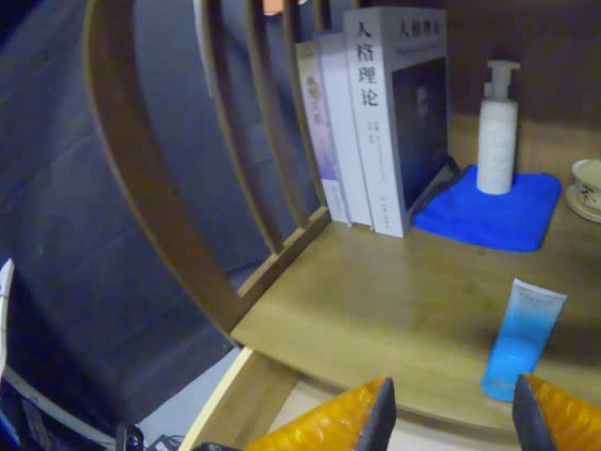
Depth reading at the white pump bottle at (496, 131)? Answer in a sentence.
It's about 32.2cm away.

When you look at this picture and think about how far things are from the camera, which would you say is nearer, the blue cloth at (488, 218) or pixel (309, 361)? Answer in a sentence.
That would be pixel (309, 361).

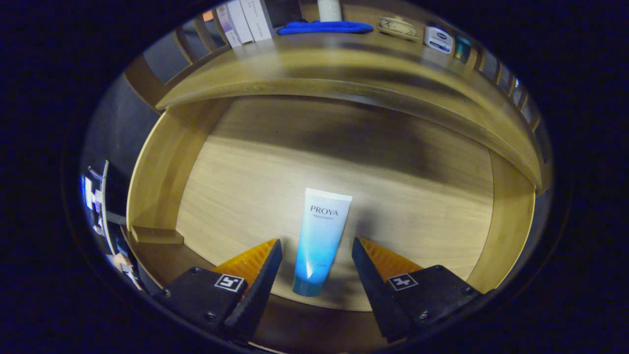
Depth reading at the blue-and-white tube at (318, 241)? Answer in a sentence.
It's about 13.6cm away.

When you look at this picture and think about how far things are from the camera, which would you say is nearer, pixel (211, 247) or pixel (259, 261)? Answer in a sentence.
That would be pixel (259, 261).

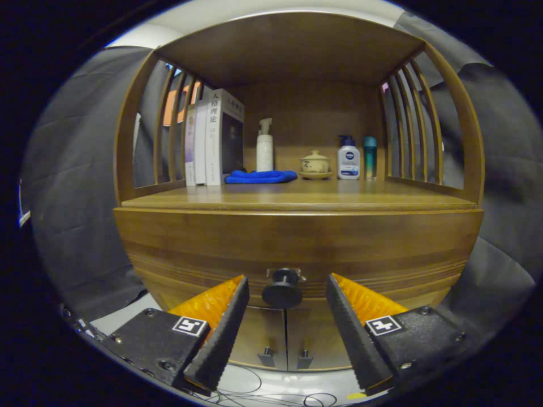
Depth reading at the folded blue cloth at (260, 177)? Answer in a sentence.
It's about 39.0cm away.

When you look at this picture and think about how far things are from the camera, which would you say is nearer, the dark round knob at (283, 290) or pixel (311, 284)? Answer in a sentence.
That would be the dark round knob at (283, 290).

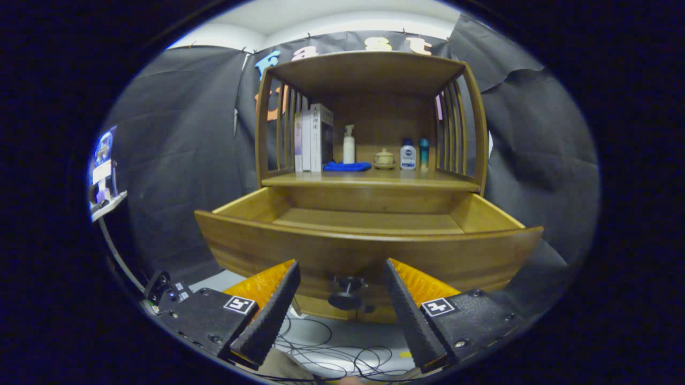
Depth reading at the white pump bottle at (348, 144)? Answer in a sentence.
It's about 62.9cm away.

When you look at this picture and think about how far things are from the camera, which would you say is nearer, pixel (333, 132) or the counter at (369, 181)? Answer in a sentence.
That would be the counter at (369, 181).

